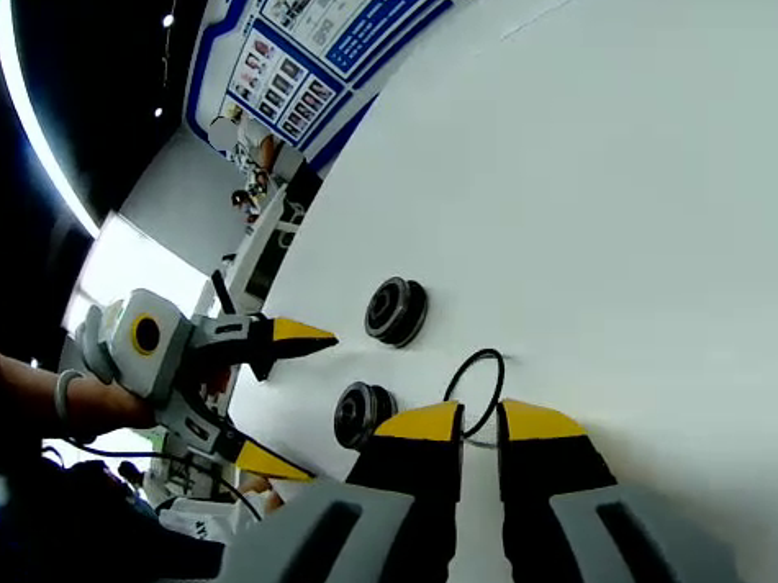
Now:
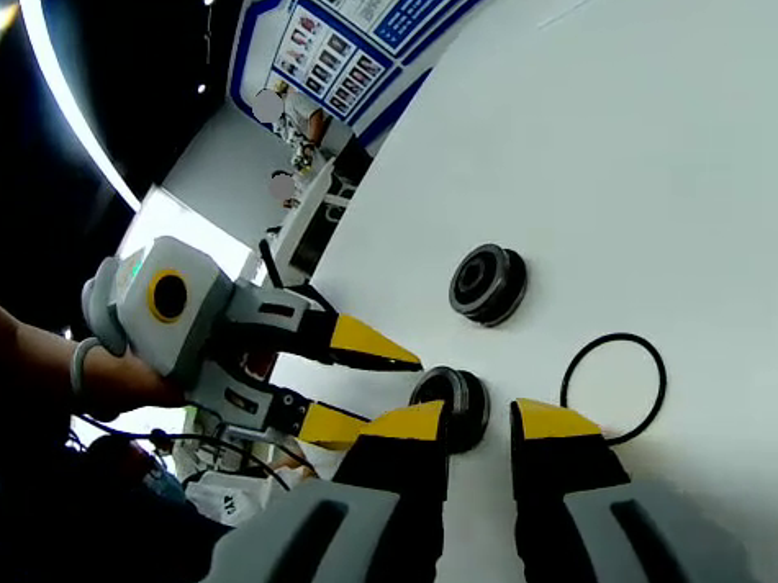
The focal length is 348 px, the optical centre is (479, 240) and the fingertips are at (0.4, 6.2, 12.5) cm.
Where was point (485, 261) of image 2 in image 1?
[390, 291]
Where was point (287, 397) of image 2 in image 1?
[229, 432]
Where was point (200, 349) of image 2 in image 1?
[172, 378]
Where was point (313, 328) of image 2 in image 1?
[259, 332]
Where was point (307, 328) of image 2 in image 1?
[254, 334]
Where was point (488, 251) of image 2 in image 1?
[394, 283]
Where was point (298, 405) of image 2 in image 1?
[237, 440]
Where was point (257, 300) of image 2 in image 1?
[213, 327]
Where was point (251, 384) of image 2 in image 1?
[204, 415]
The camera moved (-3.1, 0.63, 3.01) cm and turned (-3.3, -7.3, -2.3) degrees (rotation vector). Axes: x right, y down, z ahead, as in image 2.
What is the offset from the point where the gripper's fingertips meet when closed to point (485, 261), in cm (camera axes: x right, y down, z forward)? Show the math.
Match in image 1: (390, 291)
Lens distortion: small
Corrected for the turn = (390, 291) rotated by (3.3, 7.3, 2.3) degrees = (435, 267)
Disparity in x = 435 - 485 = -50 px
Pixels from centre = 435 - 479 = -44 px
Depth = (focal length · move right - pixels from centre · move ahead) / disparity = (348 · (-3.1) - (-44) · 3.01) / (-50) = (-1078.8 - (-132.44)) / (-50) = -946.36 / (-50) = 18.9 cm
Right of the camera = (x - centre x) · depth / focal length = (485 - 479) · 18.9 / 348 = 0.3 cm
Down from the camera = (y - centre y) · depth / focal length = (261 - 240) · 18.9 / 348 = 1.1 cm
Offset = (right, down, depth) - fingertips = (0.3, 1.1, 18.9) - (0.4, 6.2, 12.5) = (-0.1, -5.1, 6.4) cm
Would closing now pinch that exact spot? no
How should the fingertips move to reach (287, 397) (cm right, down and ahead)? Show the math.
Match in image 1: (229, 432)
Lens distortion: too large to triangulate
Depth by eye ≈ 14.0 cm
Right of the camera ≈ -9.5 cm
Down from the camera ≈ 7.7 cm
Offset = (right, down, depth) - fingertips = (-9.5, 7.7, 14.0) - (0.4, 6.2, 12.5) = (-9.9, 1.5, 1.5) cm
Would closing now pinch that exact spot? no
